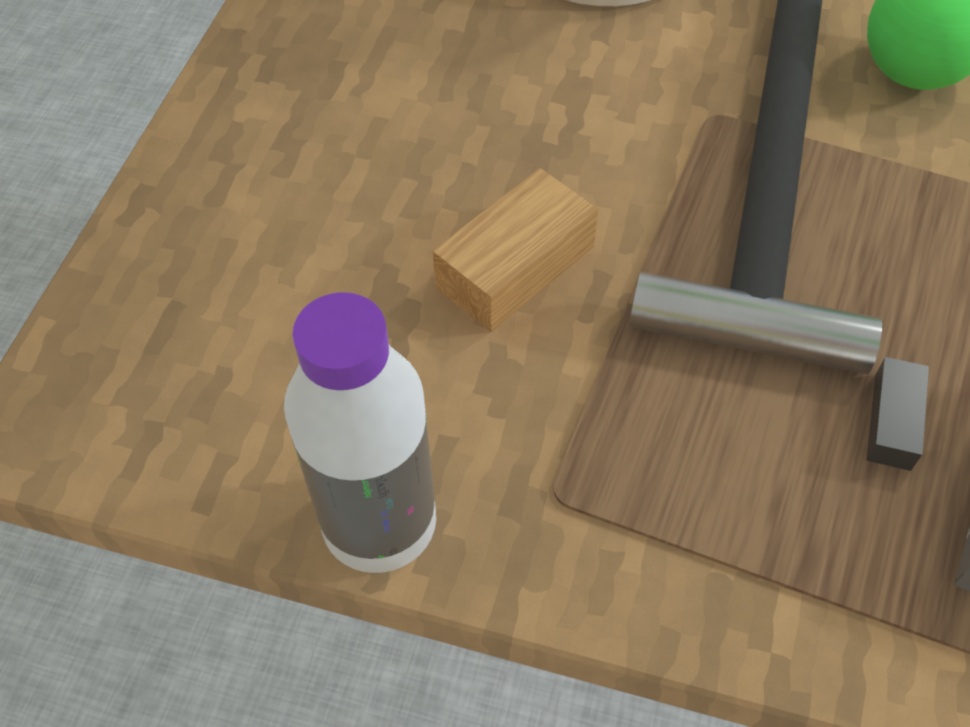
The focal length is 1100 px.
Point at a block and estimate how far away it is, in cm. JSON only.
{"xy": [898, 413], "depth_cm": 47.8}
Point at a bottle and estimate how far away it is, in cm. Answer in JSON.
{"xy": [360, 434], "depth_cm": 37.0}
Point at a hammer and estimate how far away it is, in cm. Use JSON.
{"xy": [767, 236], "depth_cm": 52.0}
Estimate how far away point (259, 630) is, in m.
1.273
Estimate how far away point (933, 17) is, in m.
0.562
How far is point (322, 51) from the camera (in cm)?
63.4
